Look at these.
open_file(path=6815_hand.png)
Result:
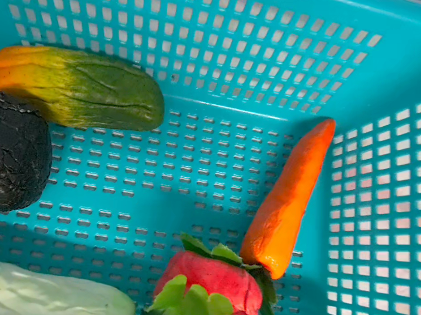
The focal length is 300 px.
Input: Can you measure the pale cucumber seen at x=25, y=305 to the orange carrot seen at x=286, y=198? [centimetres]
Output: Around 19.2 cm, point to point.
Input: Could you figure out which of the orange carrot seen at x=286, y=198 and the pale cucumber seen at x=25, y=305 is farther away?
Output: The farther one is the orange carrot.
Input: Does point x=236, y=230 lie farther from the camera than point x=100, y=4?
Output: yes
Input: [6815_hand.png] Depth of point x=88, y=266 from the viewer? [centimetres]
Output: I'd say 21.8 cm.
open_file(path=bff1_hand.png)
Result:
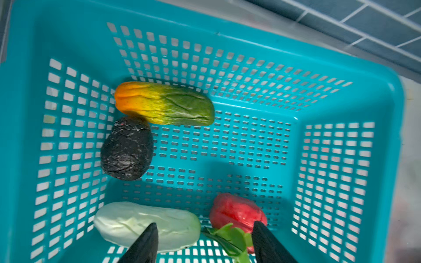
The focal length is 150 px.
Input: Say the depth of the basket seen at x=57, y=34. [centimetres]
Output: It's about 12.2 cm away.
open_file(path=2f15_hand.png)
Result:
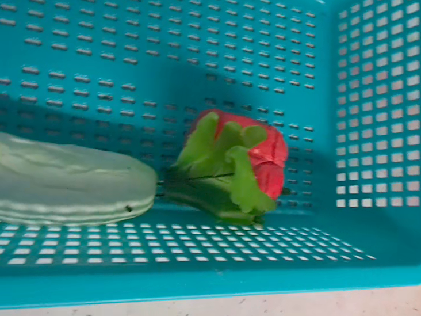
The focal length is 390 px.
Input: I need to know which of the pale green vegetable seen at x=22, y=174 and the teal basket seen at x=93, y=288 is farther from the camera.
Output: Probably the pale green vegetable.
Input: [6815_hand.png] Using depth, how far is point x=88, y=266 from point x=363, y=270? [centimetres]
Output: Estimated: 21.0 cm.
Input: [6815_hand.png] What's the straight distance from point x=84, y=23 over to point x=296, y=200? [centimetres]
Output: It comes to 19.7 cm.
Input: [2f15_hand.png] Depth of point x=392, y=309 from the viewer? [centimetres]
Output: 34.6 cm or so.
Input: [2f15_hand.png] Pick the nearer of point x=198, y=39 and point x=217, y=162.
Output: Going with point x=217, y=162.
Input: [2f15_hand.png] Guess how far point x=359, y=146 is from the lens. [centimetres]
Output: The camera is 31.1 cm from point x=359, y=146.
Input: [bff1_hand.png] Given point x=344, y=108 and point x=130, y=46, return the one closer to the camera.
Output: I'd say point x=130, y=46.
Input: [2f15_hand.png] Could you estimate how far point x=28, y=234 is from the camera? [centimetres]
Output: Roughly 22.3 cm.
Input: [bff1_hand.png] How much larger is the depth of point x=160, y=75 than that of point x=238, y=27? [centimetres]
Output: Something like 6.0 cm.
